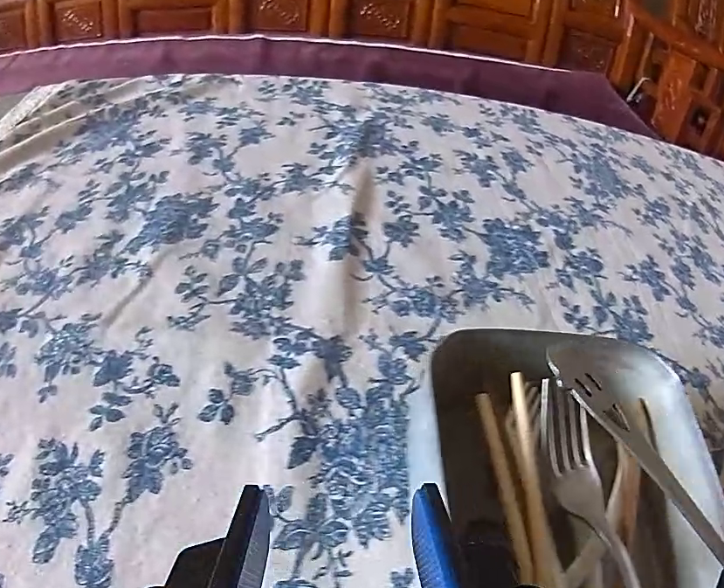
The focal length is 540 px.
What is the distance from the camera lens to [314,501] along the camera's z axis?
20.9cm

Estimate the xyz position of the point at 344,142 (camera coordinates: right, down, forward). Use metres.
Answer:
(-0.014, -0.128, 0.442)

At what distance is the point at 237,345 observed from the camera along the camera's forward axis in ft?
0.874

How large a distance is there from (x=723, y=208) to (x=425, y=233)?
381mm

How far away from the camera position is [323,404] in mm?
247

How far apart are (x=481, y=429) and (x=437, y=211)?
0.201 m

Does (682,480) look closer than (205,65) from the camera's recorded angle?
Yes

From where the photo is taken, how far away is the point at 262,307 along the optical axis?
0.954 feet

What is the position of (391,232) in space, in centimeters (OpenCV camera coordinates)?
(1.9, -4.0, 35.2)

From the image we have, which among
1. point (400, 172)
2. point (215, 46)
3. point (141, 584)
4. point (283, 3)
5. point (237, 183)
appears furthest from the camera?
point (283, 3)

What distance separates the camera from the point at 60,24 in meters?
1.024

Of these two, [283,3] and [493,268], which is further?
[283,3]

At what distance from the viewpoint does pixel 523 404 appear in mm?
211

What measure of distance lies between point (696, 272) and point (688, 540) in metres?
0.269

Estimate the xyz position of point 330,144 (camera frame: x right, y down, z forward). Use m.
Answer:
(-0.026, -0.126, 0.441)

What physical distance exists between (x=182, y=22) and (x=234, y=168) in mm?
896

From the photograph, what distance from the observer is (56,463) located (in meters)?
0.204

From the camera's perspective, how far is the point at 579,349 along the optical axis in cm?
22.7

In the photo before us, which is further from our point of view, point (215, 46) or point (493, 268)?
point (215, 46)

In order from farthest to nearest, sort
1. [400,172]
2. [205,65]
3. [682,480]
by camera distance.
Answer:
[205,65] > [400,172] > [682,480]

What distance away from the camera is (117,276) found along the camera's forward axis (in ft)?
0.976

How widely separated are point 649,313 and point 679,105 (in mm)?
776

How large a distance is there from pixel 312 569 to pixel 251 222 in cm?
22.7
